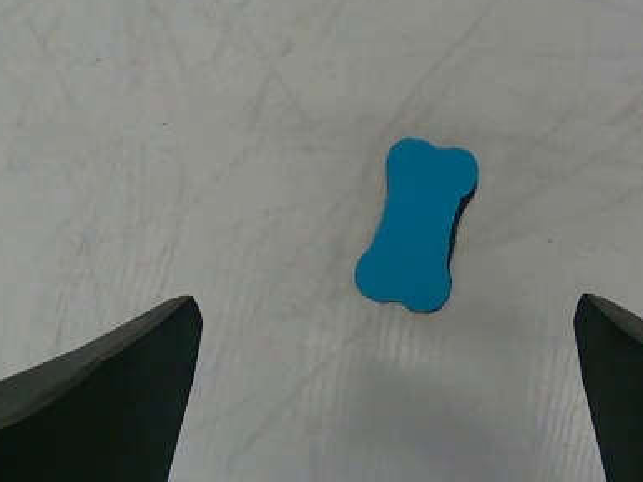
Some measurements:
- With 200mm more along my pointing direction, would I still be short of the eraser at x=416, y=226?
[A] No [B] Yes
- A
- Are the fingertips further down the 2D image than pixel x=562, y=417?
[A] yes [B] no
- B
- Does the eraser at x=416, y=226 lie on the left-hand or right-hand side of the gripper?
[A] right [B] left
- A
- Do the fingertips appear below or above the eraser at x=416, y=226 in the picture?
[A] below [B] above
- A
